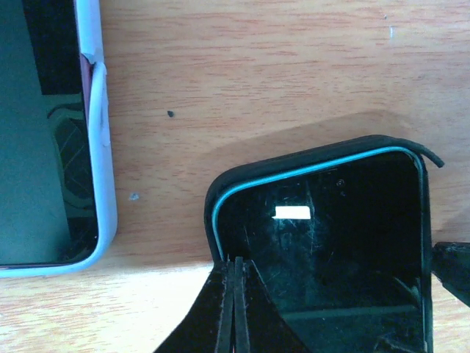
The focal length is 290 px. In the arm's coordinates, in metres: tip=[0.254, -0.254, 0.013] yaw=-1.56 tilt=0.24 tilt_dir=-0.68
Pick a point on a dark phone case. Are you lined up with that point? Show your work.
Dark phone case: at (245, 173)
Going straight down, the gripper lands at: (233, 272)
Gap right in the image ≈ 0.003 m
Gap up in the image ≈ 0.034 m
Image right, in the arm's axes = (cos(yaw), sin(yaw)) = (cos(-1.56), sin(-1.56)) = (0.011, -1.000)
Image up, in the arm's axes = (-sin(yaw), cos(yaw)) = (1.000, 0.011)
Move = gap right × image right + gap up × image up = 0.003 × (0.011, -1.000) + 0.034 × (1.000, 0.011) = (0.034, -0.003) m
Goal = tip + move = (0.254, -0.254) + (0.034, -0.003) = (0.288, -0.257) m
Distance to move = √(0.034² + (-0.003)²) = 0.034 m
Lined up (within 0.02 m)? 0.034 ≥ 0.02, so no
